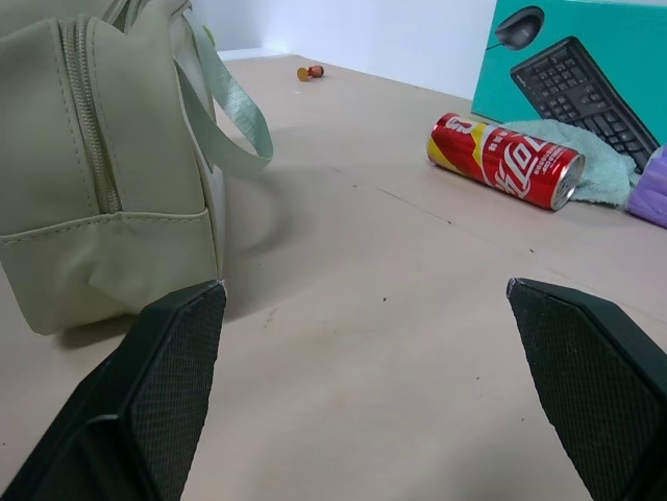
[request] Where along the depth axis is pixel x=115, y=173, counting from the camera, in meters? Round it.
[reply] 0.18 meters.
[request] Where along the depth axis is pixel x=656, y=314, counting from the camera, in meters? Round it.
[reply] 0.26 meters.
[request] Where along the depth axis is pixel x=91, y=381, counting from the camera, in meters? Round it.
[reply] 0.06 meters.
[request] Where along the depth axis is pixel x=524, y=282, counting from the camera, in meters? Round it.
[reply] 0.10 meters.
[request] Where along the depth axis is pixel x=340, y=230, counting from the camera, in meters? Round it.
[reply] 0.33 meters.
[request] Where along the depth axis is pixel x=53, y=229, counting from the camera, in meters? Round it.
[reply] 0.18 meters.
